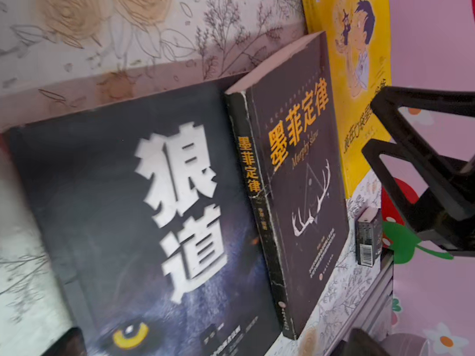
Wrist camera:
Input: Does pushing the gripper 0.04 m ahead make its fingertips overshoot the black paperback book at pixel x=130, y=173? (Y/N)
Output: N.
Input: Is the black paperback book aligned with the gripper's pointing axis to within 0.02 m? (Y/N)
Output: N.
